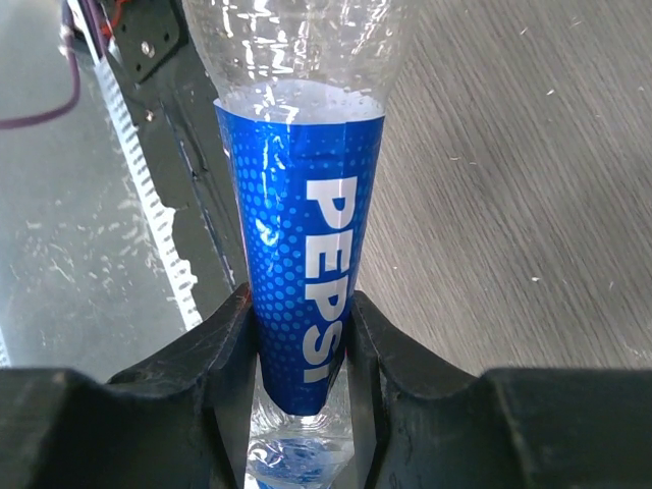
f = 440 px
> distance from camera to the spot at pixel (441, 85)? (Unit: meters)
0.250
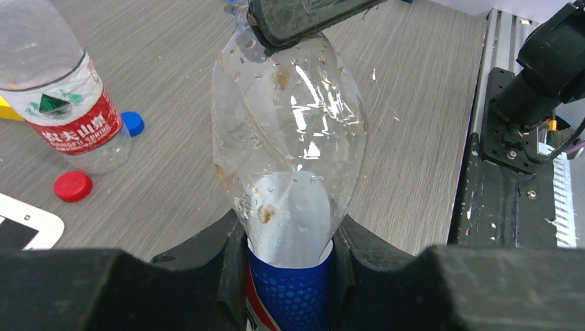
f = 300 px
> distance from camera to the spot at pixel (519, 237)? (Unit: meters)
0.329
